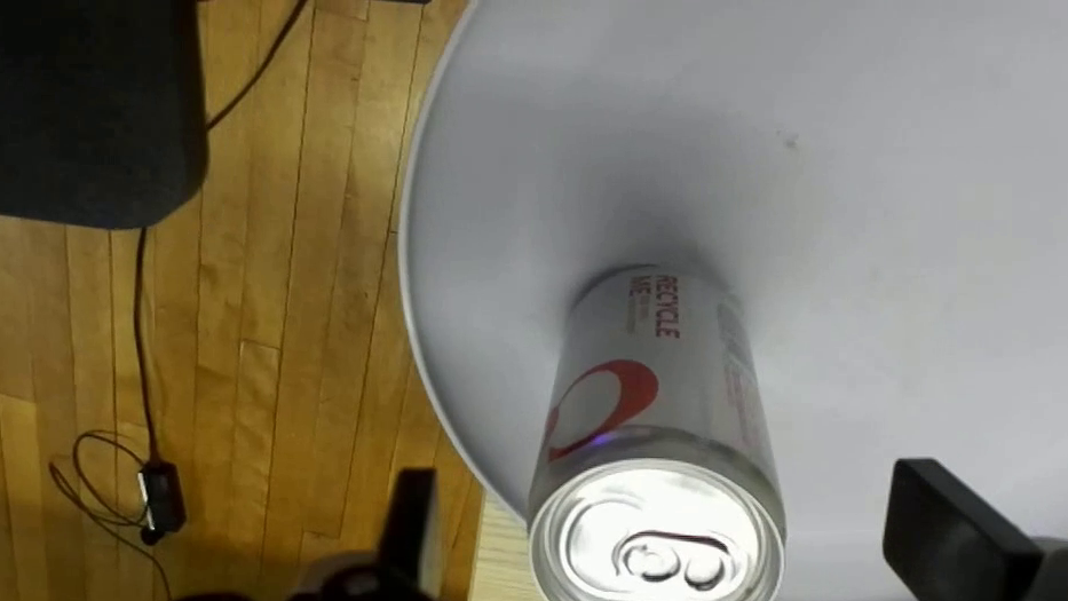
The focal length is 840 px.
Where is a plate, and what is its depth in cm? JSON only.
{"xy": [970, 298], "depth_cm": 24.8}
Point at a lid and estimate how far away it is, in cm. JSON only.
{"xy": [658, 562], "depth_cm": 18.1}
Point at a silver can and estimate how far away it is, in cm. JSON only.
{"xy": [665, 448], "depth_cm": 17.6}
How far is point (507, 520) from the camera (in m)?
0.31
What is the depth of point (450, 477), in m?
1.31
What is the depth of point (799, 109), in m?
0.23
